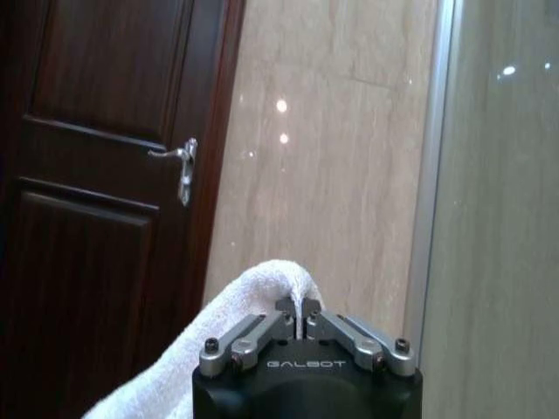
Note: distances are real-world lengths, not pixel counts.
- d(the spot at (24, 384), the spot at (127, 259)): 40.0 cm.
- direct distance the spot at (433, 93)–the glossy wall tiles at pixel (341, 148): 28.2 cm.
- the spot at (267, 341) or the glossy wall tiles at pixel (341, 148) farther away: The glossy wall tiles at pixel (341, 148).
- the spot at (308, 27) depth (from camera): 79.5 cm.
